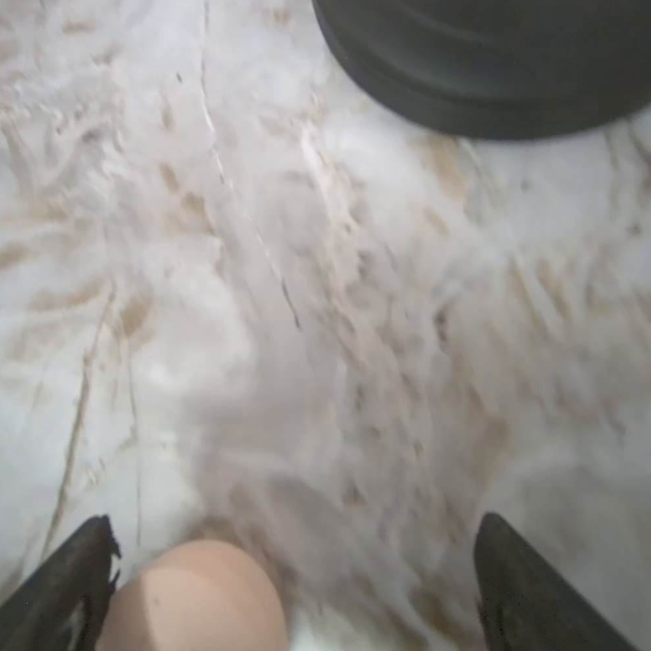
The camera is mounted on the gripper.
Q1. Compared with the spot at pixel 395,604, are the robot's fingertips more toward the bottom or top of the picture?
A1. top

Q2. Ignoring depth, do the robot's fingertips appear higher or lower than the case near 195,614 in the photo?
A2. higher

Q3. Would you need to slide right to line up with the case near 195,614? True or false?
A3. false

